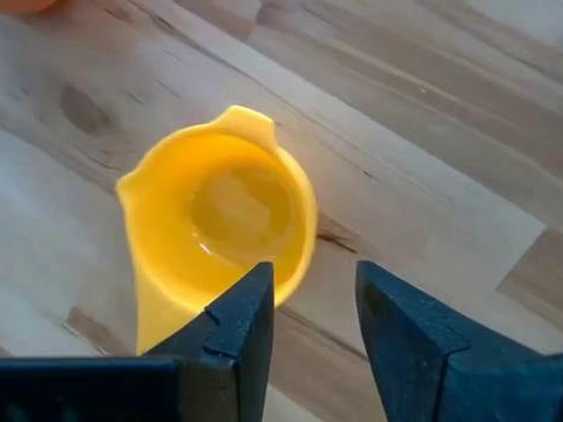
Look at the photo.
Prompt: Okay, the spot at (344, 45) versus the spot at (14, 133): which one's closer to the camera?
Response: The spot at (344, 45)

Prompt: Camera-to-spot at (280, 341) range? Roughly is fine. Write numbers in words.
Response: Eighteen centimetres

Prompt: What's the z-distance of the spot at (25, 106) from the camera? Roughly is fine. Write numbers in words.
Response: Nineteen centimetres

